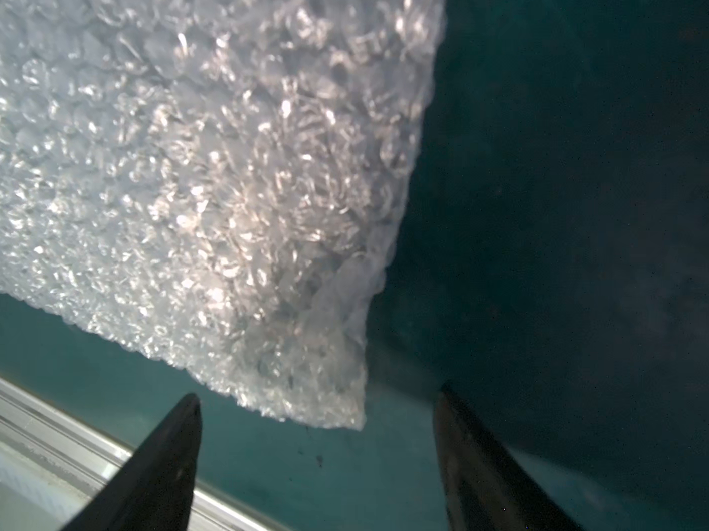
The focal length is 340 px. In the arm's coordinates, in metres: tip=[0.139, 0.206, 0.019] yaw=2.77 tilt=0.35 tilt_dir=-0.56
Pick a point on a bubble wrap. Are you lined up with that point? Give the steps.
Bubble wrap: pixel (124, 125)
Spot straight below the gripper: (321, 395)
Error right in the picture ≈ -0.050 m
Error up in the picture ≈ 0.074 m
Picture right, in the arm's axes = (cos(yaw), sin(yaw)) = (cos(2.77), sin(2.77)) = (-0.932, 0.363)
Picture up, in the arm's axes = (-sin(yaw), cos(yaw)) = (-0.363, -0.932)
Move = error right × picture right + error up × picture up = -0.050 × (-0.932, 0.363) + 0.074 × (-0.363, -0.932) = (0.020, -0.087) m
New position = tip + move = (0.139, 0.206) + (0.020, -0.087) = (0.159, 0.119) m
Distance to move = √(0.020² + (-0.087)²) = 0.089 m
Lined up (within 0.02 m)? 0.089 ≥ 0.02, so no
